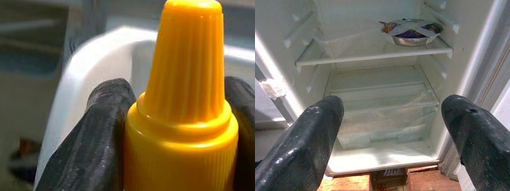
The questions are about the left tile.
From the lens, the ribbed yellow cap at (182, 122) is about 2.5 inches away.
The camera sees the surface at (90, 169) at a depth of 2.3 inches.
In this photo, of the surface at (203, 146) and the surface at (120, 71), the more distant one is the surface at (120, 71).
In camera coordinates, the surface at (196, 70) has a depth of 2.4 inches.
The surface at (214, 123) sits 2.5 inches from the camera.
